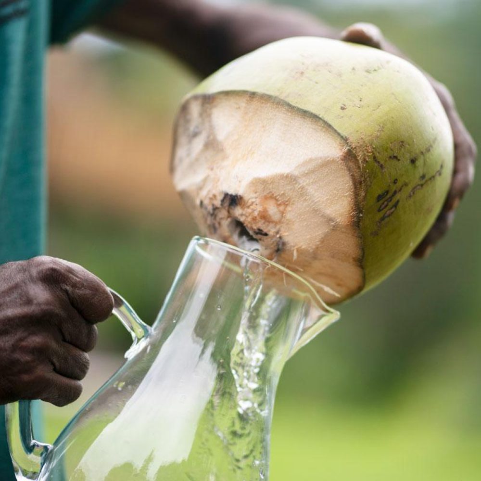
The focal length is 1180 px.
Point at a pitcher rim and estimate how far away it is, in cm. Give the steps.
Location: (272, 264)
Endpoints: (195, 235), (338, 312)
Apparent size = sqrt((338 - 195)^2 + (312 - 235)^2) = 162 px
Actual size: about 10.5 cm
Depth = focal length * actual size / apparent size = 1180 * 10.5 / 162 = 76.5 cm
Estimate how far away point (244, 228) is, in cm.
83.9
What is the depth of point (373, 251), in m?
0.827
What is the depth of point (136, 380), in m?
0.759
